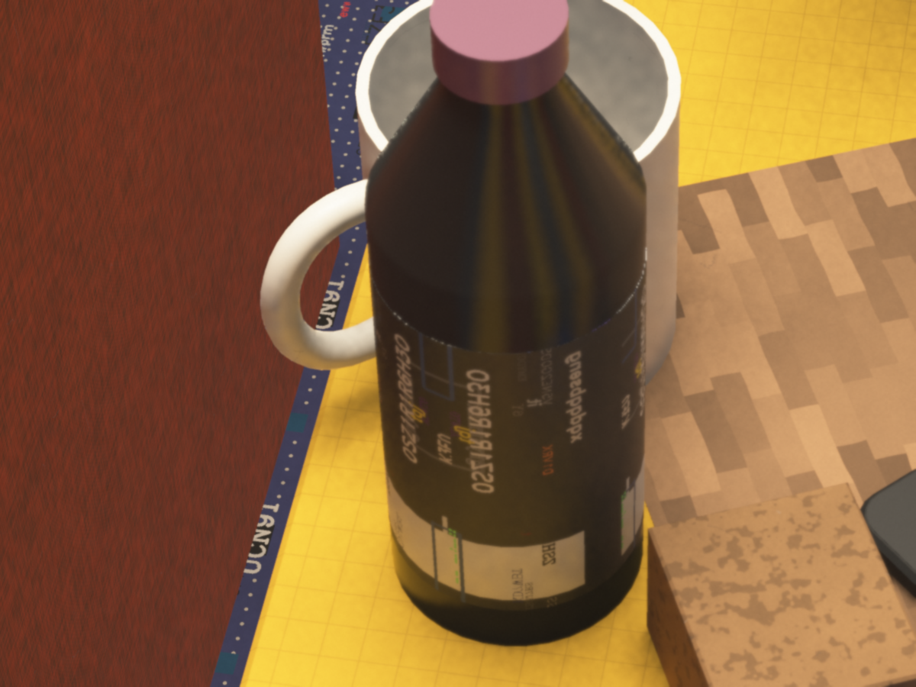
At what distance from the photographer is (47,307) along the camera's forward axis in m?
1.53

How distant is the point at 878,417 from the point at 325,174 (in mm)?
1267

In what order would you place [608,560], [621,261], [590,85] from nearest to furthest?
[621,261], [608,560], [590,85]

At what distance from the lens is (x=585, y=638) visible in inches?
33.15

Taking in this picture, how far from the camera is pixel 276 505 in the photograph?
81.15 inches

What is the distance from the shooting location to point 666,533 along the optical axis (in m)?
0.81

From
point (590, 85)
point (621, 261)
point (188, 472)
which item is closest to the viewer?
point (621, 261)

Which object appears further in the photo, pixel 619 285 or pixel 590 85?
pixel 590 85

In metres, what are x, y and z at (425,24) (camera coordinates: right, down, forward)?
(-0.008, -0.083, 0.874)

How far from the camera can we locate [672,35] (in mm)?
988

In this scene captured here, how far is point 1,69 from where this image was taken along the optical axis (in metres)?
1.42

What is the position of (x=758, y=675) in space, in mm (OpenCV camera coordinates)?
(70, 77, 782)

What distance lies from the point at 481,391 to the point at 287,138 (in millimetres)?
1246

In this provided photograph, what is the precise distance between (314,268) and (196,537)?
29.3 cm

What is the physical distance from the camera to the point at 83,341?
1601 millimetres

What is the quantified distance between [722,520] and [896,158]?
17.7cm

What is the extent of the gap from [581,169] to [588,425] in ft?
0.24

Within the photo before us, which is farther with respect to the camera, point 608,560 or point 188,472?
point 188,472

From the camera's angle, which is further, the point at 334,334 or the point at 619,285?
the point at 334,334

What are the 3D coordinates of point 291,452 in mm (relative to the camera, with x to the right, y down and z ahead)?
(-103, 68, 2089)

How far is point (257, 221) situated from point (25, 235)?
0.47 m

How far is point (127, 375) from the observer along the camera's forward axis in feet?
5.55

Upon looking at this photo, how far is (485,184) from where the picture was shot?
737mm
